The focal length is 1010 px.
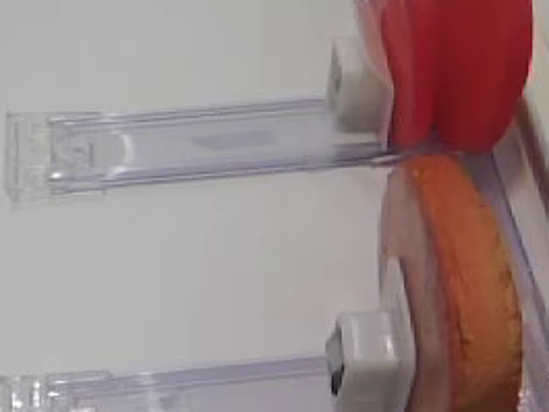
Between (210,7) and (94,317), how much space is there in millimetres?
157

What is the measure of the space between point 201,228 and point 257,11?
115 millimetres

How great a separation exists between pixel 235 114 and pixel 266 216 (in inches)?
1.98

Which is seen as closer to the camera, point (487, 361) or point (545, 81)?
point (487, 361)

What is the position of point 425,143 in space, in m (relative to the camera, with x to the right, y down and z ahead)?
(0.058, -0.024, 0.387)

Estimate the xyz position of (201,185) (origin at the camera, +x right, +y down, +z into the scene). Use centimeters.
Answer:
(-2.8, -0.8, 38.7)

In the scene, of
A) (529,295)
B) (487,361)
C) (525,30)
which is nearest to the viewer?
(487,361)

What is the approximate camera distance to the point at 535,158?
391mm

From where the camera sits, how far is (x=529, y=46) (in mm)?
331

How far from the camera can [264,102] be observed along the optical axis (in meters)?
0.411

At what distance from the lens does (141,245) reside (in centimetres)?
37.2

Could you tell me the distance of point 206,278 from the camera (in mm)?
364

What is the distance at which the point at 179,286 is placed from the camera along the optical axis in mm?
362

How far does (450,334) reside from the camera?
9.92 inches

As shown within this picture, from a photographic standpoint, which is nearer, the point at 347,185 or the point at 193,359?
the point at 193,359

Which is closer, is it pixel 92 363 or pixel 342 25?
pixel 92 363

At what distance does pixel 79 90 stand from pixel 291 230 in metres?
0.109

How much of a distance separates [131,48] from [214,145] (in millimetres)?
63

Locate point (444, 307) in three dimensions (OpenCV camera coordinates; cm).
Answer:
(4.3, 2.5, 25.6)

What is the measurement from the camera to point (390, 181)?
0.306m

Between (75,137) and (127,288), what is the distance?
0.073 m

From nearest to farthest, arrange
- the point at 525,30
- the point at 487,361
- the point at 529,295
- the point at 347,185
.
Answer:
the point at 487,361 < the point at 525,30 < the point at 529,295 < the point at 347,185

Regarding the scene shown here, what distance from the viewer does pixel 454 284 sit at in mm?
253
